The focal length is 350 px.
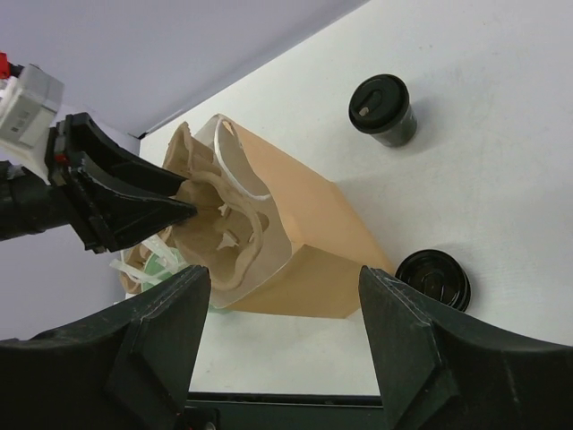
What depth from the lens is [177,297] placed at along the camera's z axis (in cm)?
11.1

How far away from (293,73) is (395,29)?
22.5 centimetres

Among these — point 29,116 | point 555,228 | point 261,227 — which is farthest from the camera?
point 555,228

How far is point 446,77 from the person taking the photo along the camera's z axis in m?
0.549

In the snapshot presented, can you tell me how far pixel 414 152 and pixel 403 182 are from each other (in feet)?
0.163

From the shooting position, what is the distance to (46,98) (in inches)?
8.84

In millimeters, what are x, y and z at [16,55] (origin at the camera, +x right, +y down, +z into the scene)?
(-616, -362, 801)

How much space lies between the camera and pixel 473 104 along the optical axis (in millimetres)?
513

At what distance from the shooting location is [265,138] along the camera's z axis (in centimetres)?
75.8

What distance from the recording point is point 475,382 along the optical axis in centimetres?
6.1

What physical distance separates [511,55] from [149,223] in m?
0.536

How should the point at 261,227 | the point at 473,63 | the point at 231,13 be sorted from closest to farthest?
the point at 261,227 < the point at 473,63 < the point at 231,13

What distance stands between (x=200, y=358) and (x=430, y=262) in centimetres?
49.1

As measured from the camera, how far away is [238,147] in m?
0.374

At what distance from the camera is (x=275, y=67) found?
31.61 inches

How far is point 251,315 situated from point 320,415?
0.206m

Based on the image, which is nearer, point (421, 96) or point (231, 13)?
point (421, 96)

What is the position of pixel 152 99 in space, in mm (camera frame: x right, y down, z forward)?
(-372, -320, 987)

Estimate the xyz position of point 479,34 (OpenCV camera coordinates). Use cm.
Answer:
(30.0, -27.5, 53.6)

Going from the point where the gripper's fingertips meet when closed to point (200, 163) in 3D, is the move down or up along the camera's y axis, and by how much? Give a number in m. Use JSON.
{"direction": "up", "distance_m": 0.068}

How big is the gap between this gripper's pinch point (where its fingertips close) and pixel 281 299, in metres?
0.243

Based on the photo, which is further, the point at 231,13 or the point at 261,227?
the point at 231,13

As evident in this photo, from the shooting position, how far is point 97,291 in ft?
2.974

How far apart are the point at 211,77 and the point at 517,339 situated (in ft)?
3.164

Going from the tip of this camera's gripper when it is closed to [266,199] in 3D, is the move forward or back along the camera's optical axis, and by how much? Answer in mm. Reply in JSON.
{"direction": "forward", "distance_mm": 188}

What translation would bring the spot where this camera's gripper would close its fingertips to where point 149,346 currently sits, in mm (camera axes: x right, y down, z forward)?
(-32, 16, -59)

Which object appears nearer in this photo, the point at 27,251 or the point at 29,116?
the point at 29,116
